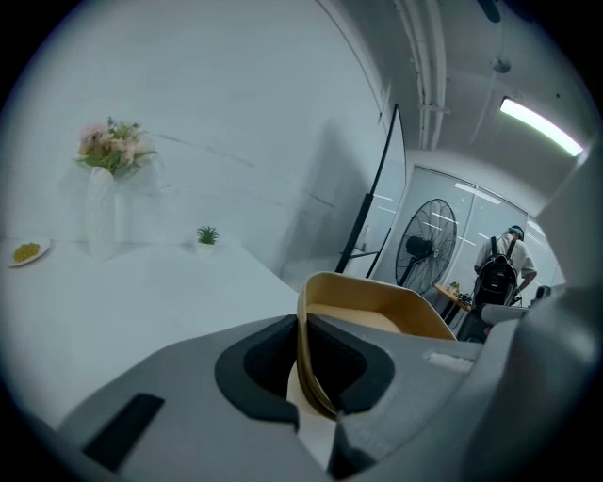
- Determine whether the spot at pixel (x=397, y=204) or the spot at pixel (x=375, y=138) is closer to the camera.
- That's the spot at pixel (x=375, y=138).
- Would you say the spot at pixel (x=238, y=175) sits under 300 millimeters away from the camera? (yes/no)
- No.
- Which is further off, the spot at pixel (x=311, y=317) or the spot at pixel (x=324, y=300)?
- Probably the spot at pixel (x=324, y=300).
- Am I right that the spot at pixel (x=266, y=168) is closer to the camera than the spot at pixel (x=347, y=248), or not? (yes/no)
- Yes.
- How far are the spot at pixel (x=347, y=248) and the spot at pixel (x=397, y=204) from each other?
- Roughly 1192 millimeters in a straight line.
